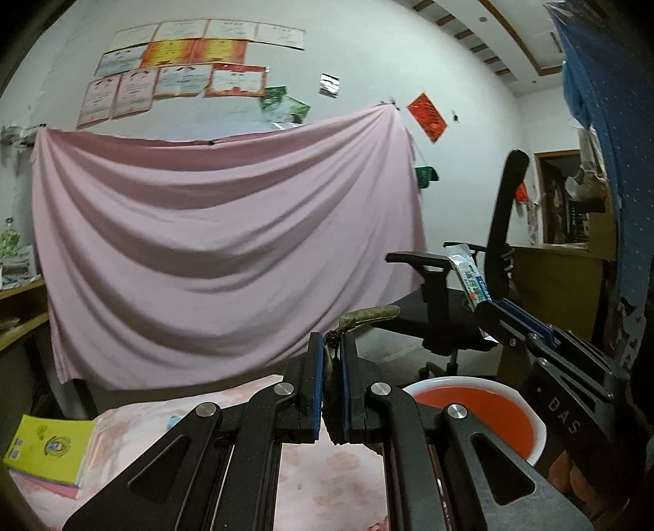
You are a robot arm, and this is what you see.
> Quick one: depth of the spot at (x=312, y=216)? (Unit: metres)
1.038
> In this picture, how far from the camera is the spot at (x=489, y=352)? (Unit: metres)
1.270
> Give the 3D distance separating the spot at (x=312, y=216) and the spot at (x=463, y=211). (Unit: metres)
1.222
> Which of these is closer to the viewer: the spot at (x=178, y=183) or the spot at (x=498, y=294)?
spot at (x=498, y=294)
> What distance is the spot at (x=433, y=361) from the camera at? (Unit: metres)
1.298
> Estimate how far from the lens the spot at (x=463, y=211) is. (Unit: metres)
1.609
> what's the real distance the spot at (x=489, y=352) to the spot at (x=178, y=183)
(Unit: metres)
1.827
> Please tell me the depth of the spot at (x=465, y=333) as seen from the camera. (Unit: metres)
0.589
